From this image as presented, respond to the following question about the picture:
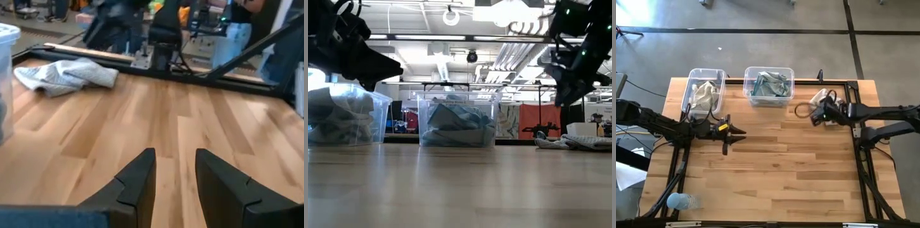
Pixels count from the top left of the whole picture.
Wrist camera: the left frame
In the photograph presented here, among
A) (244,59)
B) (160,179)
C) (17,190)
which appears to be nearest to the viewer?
(17,190)

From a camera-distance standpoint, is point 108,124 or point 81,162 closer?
point 81,162

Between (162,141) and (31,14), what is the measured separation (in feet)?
16.939

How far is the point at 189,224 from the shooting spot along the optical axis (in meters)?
0.253

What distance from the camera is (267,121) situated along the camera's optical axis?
0.519 m

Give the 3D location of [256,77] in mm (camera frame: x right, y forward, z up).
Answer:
(330, 725, 113)

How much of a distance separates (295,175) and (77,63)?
488mm

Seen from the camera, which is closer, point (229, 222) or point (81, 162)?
point (229, 222)

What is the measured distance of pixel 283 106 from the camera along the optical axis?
2.025ft

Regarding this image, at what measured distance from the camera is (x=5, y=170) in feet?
0.931

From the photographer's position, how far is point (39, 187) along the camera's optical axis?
26.9 cm

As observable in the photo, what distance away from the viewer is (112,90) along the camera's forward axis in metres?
0.543

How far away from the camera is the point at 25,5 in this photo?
456.5 centimetres

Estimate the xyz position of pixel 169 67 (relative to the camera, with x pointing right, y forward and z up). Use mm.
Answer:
(48, 653, 130)

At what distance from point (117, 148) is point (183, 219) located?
0.147 meters

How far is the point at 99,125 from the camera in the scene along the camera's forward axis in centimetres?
40.2

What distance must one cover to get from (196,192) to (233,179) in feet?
0.790
